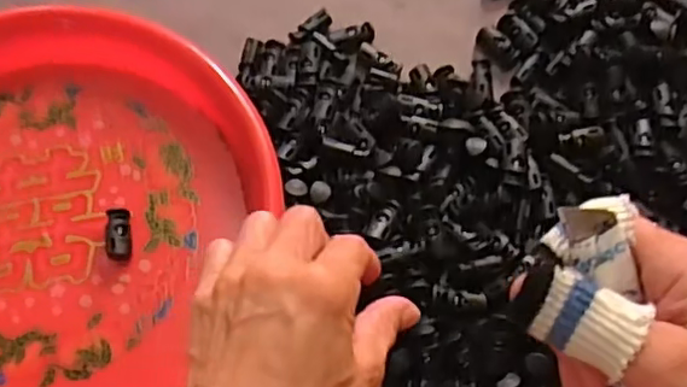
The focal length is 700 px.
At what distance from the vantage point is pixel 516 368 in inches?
12.67

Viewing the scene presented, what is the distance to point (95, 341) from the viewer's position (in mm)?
357

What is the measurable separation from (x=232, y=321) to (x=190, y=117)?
0.173 meters

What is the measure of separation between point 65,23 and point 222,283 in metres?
0.200

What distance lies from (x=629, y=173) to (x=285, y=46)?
0.205 meters

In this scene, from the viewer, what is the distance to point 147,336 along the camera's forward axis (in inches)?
14.07

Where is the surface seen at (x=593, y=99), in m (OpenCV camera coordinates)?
(0.136, -0.050, 0.391)

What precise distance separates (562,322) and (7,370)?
0.277m

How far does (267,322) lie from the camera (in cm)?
25.7

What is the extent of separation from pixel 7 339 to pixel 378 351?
20.2 centimetres

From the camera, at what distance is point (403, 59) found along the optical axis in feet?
1.365

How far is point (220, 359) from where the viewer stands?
26.2 cm

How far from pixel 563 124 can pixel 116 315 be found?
0.844 ft

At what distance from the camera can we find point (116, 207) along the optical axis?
0.385 metres

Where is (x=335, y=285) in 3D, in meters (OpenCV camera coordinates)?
(-0.004, 0.035, 0.264)

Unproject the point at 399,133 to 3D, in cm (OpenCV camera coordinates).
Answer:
(2.9, -3.2, 38.3)

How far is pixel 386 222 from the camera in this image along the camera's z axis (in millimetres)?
351

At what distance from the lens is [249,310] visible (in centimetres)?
26.3
